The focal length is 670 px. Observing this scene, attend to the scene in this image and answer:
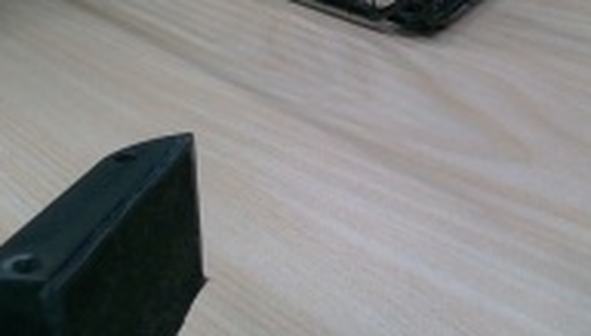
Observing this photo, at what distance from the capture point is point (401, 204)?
0.181 meters

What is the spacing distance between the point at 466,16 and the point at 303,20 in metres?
0.064

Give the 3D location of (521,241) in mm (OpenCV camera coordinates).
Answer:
(57, 19, 163)

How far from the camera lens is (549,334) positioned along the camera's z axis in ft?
0.473

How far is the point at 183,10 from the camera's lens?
28.4 centimetres

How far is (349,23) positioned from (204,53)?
55 millimetres

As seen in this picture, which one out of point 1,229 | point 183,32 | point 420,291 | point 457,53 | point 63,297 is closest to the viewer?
point 63,297

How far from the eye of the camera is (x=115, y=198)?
75 millimetres

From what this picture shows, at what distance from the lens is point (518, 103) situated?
0.660 ft

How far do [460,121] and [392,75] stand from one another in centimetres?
3.4

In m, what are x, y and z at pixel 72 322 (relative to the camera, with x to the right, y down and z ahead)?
(-0.019, 0.014, 0.064)

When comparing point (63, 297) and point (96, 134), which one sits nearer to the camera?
point (63, 297)

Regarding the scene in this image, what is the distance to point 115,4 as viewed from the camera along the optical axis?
299 millimetres

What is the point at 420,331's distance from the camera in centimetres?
15.2

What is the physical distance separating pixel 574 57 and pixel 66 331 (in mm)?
194

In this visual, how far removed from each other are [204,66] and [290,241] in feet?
0.313

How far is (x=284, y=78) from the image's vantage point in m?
0.235

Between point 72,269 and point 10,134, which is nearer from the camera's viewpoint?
point 72,269

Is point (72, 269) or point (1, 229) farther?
point (1, 229)

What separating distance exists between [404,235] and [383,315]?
0.079ft

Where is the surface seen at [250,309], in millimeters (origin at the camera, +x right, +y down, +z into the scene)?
(-10, 34, 167)

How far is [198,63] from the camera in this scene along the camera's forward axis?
0.251 meters

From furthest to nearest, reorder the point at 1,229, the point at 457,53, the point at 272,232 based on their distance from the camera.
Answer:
the point at 457,53
the point at 1,229
the point at 272,232
